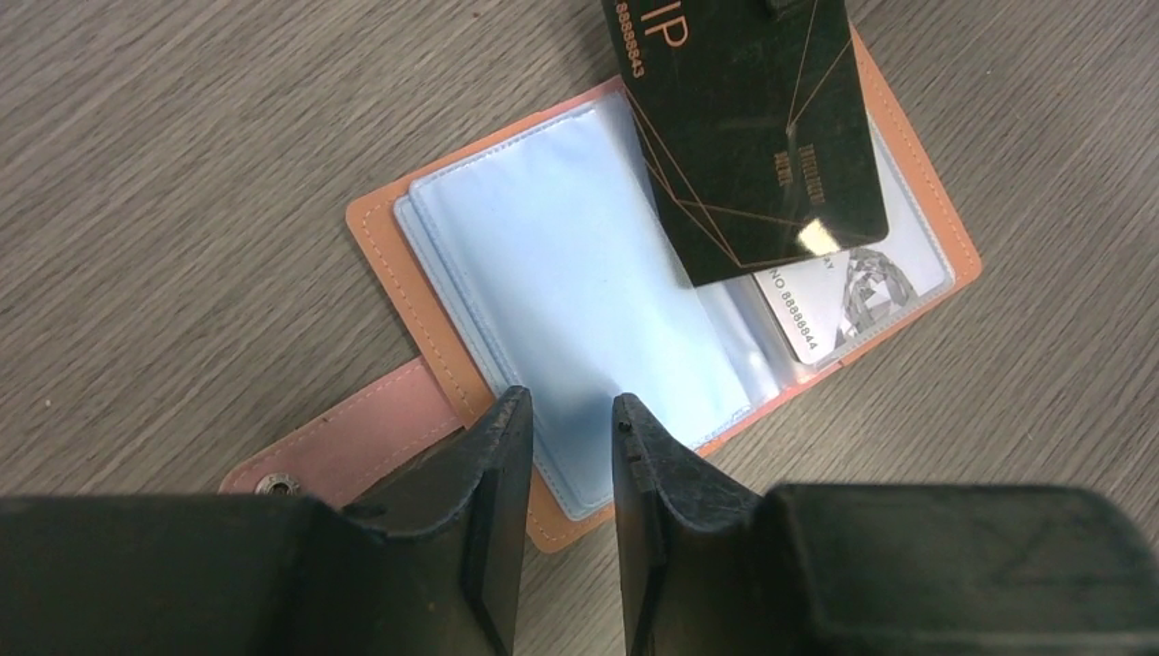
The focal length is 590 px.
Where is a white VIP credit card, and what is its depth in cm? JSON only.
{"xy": [842, 294], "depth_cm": 16.4}
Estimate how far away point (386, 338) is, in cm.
15.2
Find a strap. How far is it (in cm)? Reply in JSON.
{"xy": [335, 457], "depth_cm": 14.8}
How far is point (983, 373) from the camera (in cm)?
18.7
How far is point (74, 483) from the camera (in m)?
0.14
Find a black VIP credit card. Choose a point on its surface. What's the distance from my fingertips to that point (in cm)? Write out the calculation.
Where the fingertips would meet: at (569, 402), depth ≈ 14.9 cm
Black VIP credit card: at (738, 67), depth ≈ 14.2 cm
Forward = object depth - fingertip depth = 14.2 - 14.9 = -0.7 cm
Right of the fingertips ≈ 4.1 cm
Down from the fingertips ≈ -8.2 cm
Straight-line distance = √(forward² + right² + down²) = √((-0.7)² + 4.1² + (-8.2)²) = 9.2 cm
